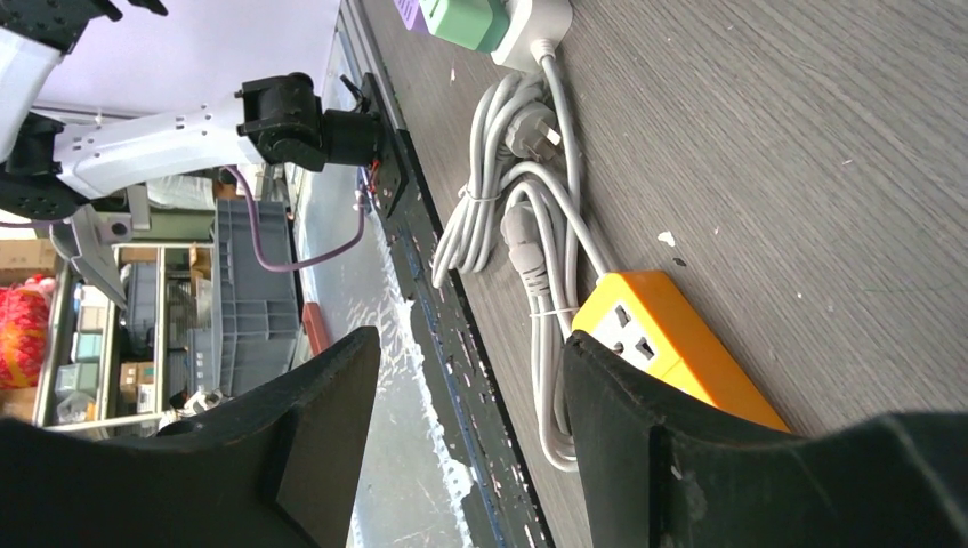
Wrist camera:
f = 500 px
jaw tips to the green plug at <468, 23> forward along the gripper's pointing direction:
223 mm
